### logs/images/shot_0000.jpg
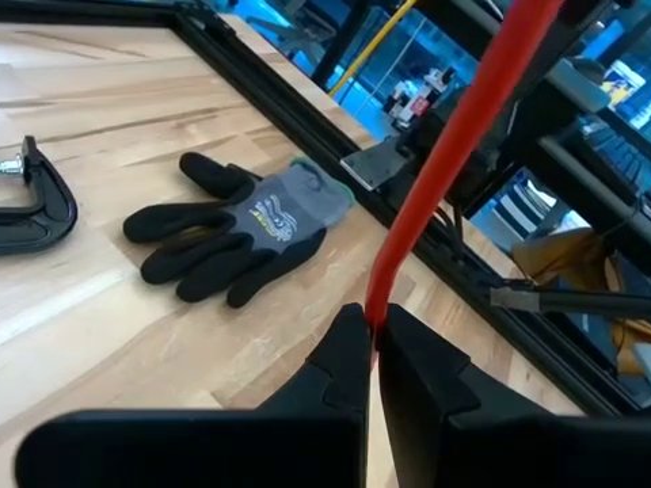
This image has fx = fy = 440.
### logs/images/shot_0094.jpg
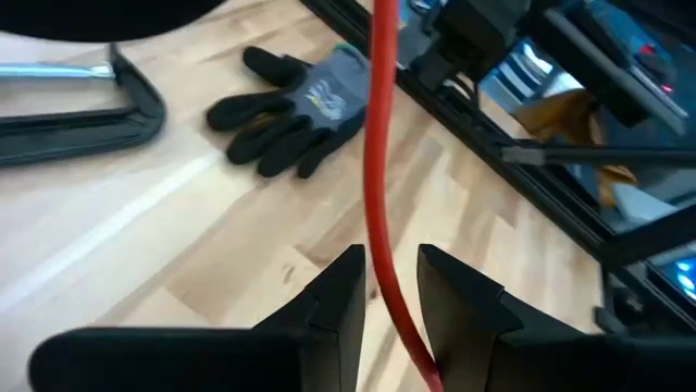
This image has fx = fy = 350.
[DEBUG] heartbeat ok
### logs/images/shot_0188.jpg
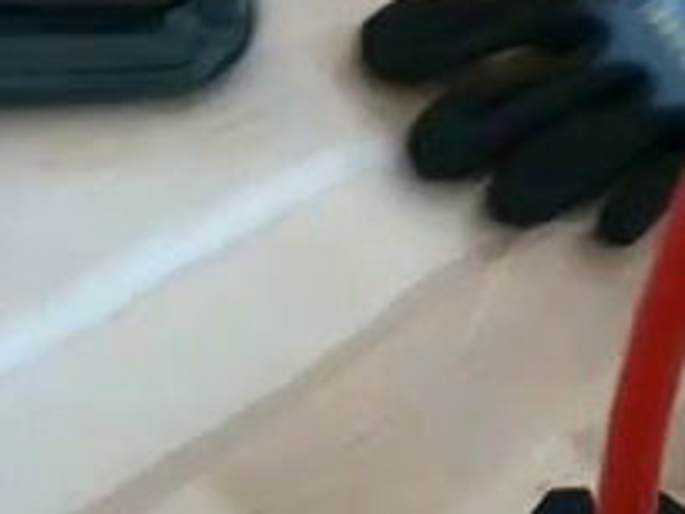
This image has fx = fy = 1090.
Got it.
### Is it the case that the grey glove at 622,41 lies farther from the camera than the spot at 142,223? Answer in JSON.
{"estimate": true}

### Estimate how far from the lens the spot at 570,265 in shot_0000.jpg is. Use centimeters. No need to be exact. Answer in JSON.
{"estimate_cm": 114}

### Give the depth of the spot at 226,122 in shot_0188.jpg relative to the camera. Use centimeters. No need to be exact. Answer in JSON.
{"estimate_cm": 30}

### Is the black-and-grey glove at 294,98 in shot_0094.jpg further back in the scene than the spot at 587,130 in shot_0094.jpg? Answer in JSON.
{"estimate": false}

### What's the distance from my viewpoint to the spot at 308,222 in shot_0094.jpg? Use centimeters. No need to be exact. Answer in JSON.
{"estimate_cm": 30}

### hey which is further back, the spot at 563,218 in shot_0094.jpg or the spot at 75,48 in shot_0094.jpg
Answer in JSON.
{"estimate": "spot at 563,218 in shot_0094.jpg"}

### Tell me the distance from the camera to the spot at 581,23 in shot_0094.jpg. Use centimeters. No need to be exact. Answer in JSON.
{"estimate_cm": 68}

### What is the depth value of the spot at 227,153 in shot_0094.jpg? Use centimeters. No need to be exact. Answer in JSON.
{"estimate_cm": 28}

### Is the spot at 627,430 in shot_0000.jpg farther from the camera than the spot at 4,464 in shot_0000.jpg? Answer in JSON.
{"estimate": false}

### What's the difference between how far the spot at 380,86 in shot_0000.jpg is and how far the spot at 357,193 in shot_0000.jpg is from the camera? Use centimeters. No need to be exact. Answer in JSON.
{"estimate_cm": 246}

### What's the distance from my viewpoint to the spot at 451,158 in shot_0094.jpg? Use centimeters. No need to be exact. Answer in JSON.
{"estimate_cm": 45}

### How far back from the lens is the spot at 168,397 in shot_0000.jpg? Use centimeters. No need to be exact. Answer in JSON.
{"estimate_cm": 25}

